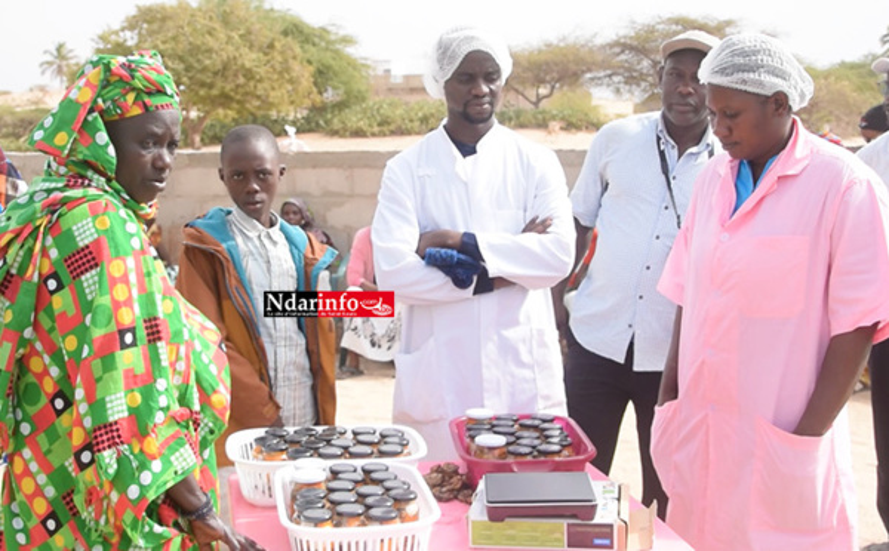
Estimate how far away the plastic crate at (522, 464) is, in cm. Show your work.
Edge pixels: (459, 458), (589, 440)
Real size ≈ 34.5 cm
Size in the image = √((589 − 459)² + (458 − 440)²) = 131 px
Focal length ≈ 890 px
Distance from the camera = focal length × real size ÷ size in the image = 890 × 34.5 ÷ 131 = 234.4 cm
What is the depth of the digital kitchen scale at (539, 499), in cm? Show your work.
Edge pixels: (484, 496), (596, 496)
Real size ≈ 25.3 cm
Size in the image = 596 − 484 = 112 px
Distance from the camera = focal length × real size ÷ size in the image = 890 × 25.3 ÷ 112 = 201.0 cm
